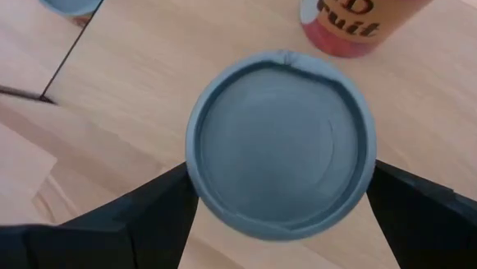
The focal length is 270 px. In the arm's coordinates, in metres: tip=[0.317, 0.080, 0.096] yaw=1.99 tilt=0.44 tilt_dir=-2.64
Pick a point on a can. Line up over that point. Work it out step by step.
Can: at (280, 144)
Going straight down, the gripper lands at: (286, 168)
Offset right in the image ≈ -0.002 m
Offset up in the image ≈ 0.010 m
Image right, in the arm's axes = (cos(yaw), sin(yaw)) = (cos(1.99), sin(1.99)) = (-0.407, 0.913)
Image up, in the arm's axes = (-sin(yaw), cos(yaw)) = (-0.913, -0.407)
Move = offset right · image right + offset up · image up = -0.002 · (-0.407, 0.913) + 0.010 · (-0.913, -0.407) = (-0.008, -0.006) m
New position = tip + move = (0.317, 0.080) + (-0.008, -0.006) = (0.309, 0.074) m
Distance to move = √((-0.008)² + (-0.006)²) = 0.010 m
Lined up before the move (within 0.02 m)? 0.010 < 0.02, so yes
